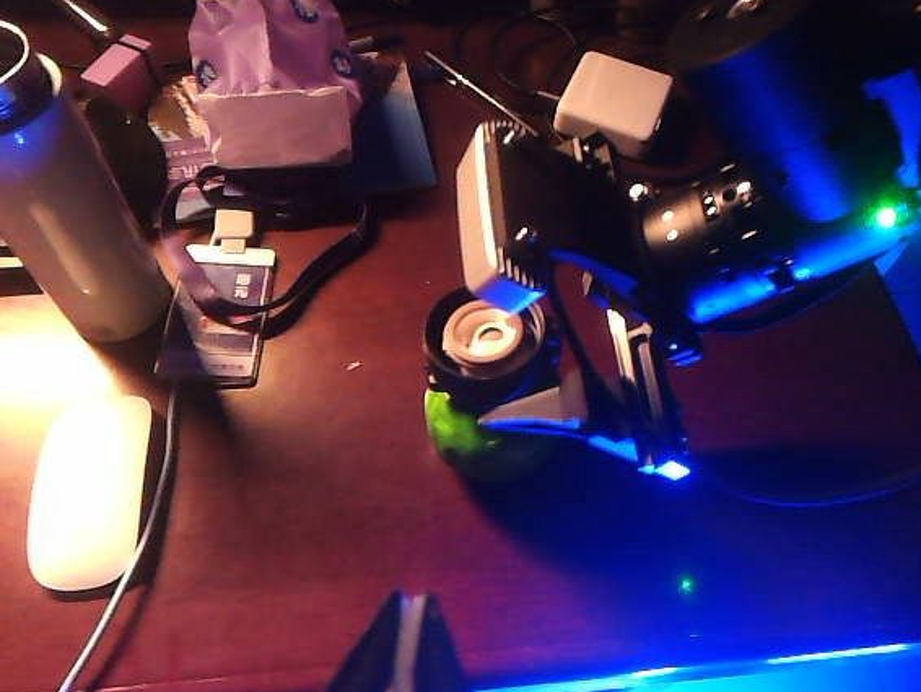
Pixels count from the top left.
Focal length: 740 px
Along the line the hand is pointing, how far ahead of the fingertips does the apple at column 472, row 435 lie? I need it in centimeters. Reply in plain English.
Along the tool axis, the apple at column 472, row 435 sits beyond the tool tip by 24.4 cm.
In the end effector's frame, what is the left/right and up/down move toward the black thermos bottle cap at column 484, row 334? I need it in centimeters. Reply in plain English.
The sideways and vertical offset from the gripper's axis to the black thermos bottle cap at column 484, row 334 is 0.8 cm to the right and 11.1 cm down.
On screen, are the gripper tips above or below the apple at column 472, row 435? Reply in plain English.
The gripper tips appear below the apple at column 472, row 435 in the photo.
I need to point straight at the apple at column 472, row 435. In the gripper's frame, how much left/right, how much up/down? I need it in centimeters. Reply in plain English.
The alignment correction needed for the apple at column 472, row 435 in the gripper's frame is 0.2 cm to the right and 16.7 cm down.
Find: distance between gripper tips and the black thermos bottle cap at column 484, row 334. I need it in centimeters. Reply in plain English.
The gap from the gripper tips to the black thermos bottle cap at column 484, row 334 is around 27.7 cm.
